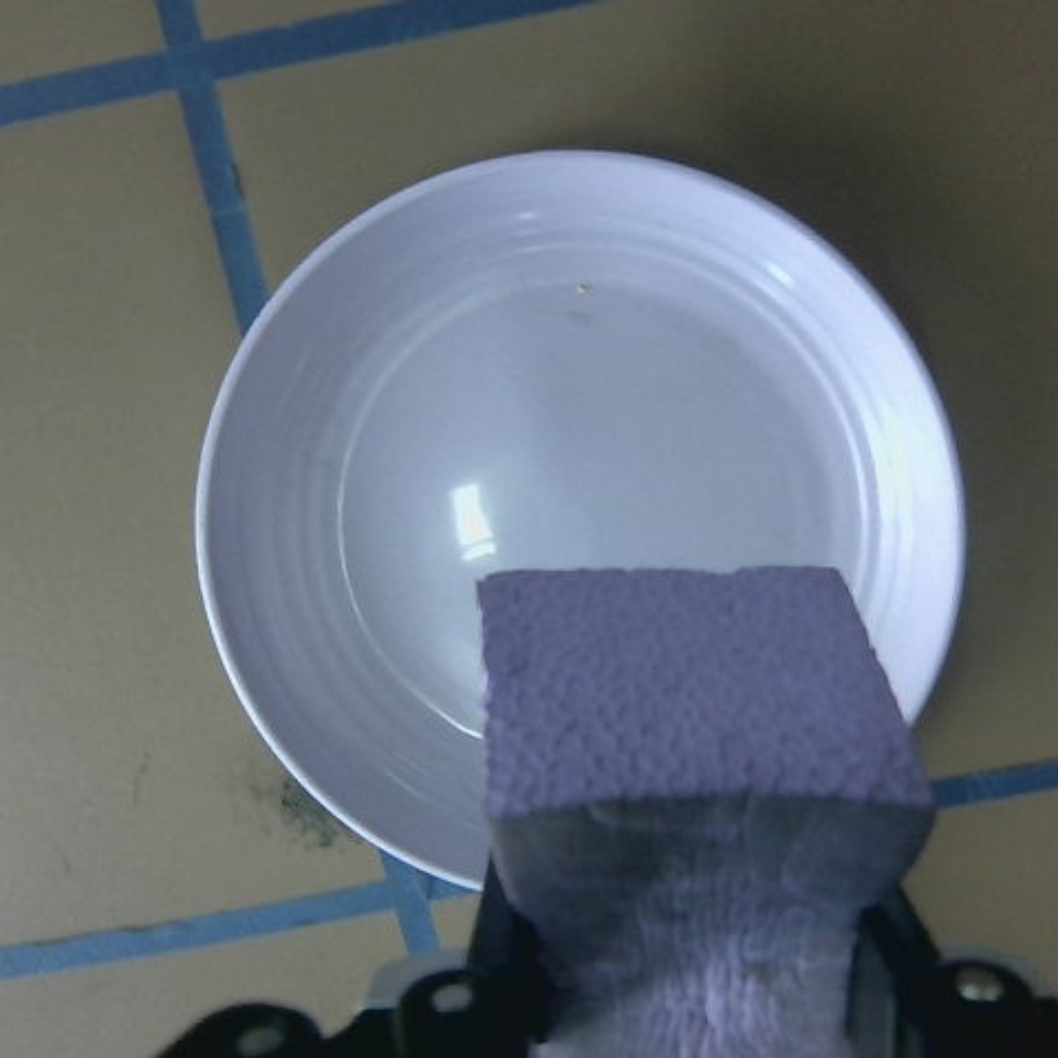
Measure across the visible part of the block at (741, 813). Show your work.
True size: about 5.4 cm
Edges: (489, 817), (932, 810)
Size in the image = sqrt((932 - 489)^2 + (817 - 810)^2) = 443 px
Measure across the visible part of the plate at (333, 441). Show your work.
True size: about 19.6 cm
Edges: (210, 625), (918, 355)
Size in the image = sqrt((918 - 210)^2 + (625 - 355)^2) = 758 px
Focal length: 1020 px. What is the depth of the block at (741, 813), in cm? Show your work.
Distance from the camera = focal length * true size / size in the image = 1020 * 5.4 / 443 = 12.4 cm
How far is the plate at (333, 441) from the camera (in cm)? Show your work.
Distance from the camera = focal length * true size / size in the image = 1020 * 19.6 / 758 = 26.4 cm
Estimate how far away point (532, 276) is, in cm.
26.8
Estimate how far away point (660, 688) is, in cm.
13.7
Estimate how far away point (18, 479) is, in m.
0.286
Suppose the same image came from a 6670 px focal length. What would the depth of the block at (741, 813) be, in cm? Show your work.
Distance from the camera = focal length * true size / size in the image = 6670 * 5.4 / 443 = 81.3 cm
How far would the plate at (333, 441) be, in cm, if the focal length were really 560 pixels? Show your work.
Distance from the camera = focal length * true size / size in the image = 560 * 19.6 / 758 = 14.5 cm
